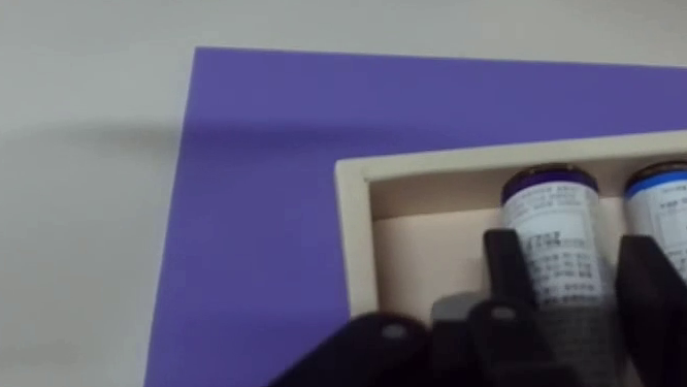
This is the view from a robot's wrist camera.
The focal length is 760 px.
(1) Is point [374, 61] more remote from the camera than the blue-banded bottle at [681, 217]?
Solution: yes
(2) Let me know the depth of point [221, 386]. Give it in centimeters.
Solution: Somewhere near 19.3 cm.
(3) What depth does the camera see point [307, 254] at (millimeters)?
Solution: Depth: 210 mm.
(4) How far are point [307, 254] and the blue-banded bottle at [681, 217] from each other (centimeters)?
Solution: Just about 9.9 cm.
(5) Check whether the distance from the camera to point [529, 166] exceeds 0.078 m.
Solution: yes
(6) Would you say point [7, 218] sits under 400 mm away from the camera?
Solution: yes
